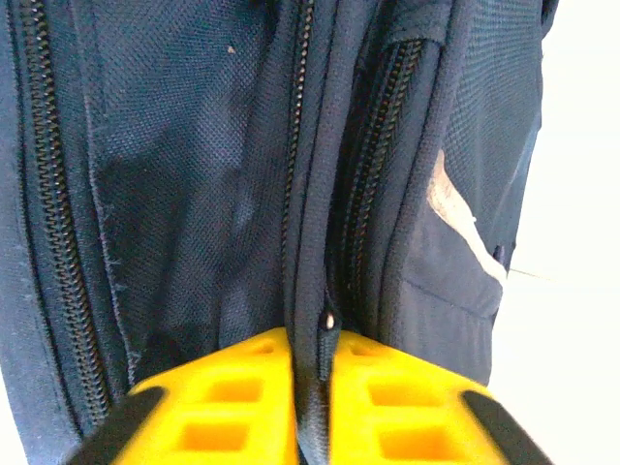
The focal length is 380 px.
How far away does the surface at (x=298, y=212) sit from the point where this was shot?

About 76 mm.

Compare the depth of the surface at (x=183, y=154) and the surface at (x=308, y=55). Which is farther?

The surface at (x=183, y=154).

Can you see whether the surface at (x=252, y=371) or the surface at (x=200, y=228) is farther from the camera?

The surface at (x=200, y=228).

